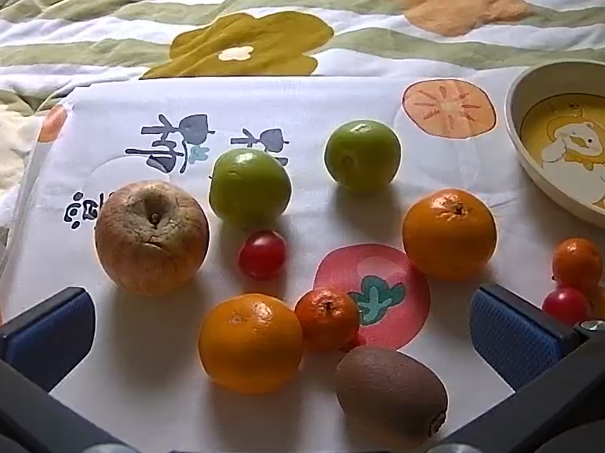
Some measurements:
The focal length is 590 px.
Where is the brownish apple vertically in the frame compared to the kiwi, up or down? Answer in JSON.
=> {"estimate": "up"}
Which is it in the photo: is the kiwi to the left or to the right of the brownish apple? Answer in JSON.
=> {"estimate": "right"}
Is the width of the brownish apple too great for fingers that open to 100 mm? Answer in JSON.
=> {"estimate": false}
